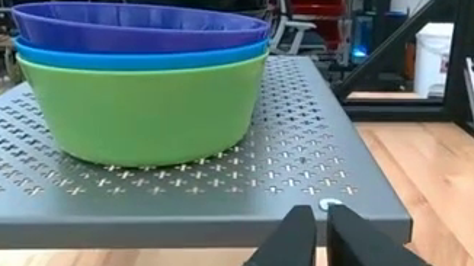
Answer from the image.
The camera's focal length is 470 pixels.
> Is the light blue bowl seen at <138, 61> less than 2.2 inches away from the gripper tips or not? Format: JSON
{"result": false}
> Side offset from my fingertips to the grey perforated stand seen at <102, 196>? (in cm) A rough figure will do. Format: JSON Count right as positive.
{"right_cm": -8}
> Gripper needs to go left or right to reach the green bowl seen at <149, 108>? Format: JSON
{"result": "left"}
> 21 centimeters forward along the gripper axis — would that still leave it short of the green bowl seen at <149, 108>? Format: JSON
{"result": false}
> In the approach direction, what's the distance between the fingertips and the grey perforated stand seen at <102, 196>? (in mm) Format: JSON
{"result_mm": 71}
